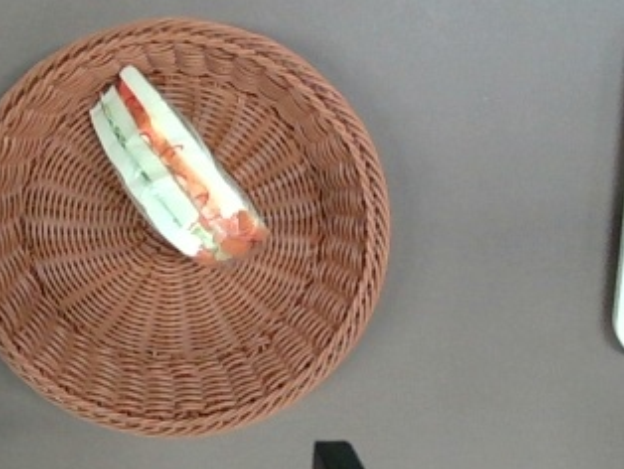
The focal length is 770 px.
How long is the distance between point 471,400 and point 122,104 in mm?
363

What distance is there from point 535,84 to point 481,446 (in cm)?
29.0

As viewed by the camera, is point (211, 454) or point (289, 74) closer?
point (289, 74)

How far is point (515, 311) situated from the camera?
63.2cm

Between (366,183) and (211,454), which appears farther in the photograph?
(211,454)

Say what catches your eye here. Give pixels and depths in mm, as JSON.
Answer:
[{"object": "basket", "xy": [144, 366], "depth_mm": 580}, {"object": "sandwich", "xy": [177, 167], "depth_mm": 462}]

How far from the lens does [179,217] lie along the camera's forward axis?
18.02 inches

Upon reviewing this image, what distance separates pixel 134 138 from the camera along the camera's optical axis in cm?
48.3

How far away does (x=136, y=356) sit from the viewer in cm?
58.3

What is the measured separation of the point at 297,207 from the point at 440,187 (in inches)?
4.34

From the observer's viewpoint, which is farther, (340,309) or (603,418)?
(603,418)

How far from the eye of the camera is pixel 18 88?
1.542 feet

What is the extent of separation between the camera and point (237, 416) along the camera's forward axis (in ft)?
1.827

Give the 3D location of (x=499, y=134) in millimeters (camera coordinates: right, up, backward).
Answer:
(135, 75, -592)

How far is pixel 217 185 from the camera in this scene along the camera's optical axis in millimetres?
457

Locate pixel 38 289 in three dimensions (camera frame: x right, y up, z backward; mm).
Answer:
(-201, -41, -546)

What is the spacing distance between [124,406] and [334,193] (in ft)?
0.709

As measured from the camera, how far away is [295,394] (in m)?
0.557
